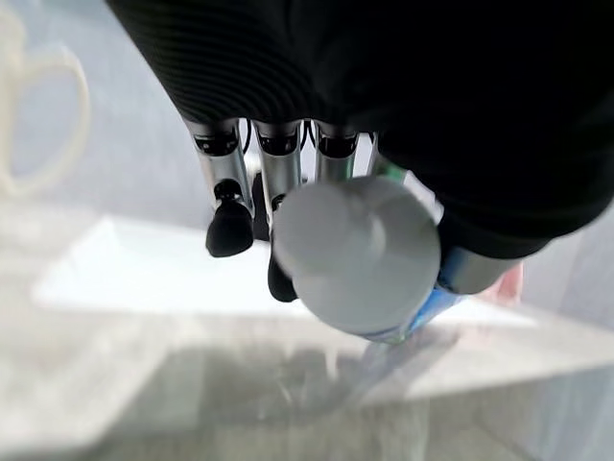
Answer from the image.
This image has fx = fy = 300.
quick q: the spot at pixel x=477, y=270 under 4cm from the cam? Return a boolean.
False
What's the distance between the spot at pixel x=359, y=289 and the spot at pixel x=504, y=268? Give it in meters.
It's about 0.061m.
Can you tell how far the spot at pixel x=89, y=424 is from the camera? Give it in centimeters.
About 12.1cm.
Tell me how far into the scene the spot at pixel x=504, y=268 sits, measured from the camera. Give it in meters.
0.101m or so.
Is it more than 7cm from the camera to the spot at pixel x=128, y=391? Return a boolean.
True
